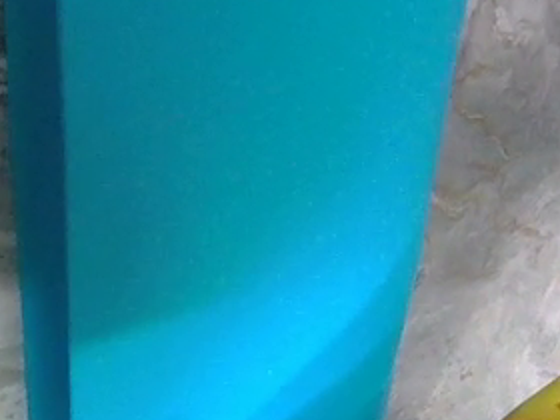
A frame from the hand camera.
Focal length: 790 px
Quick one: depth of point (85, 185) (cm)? 8.5cm
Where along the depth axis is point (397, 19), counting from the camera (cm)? 13.1cm
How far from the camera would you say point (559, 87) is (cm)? 22.2cm
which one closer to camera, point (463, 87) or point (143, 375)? point (143, 375)
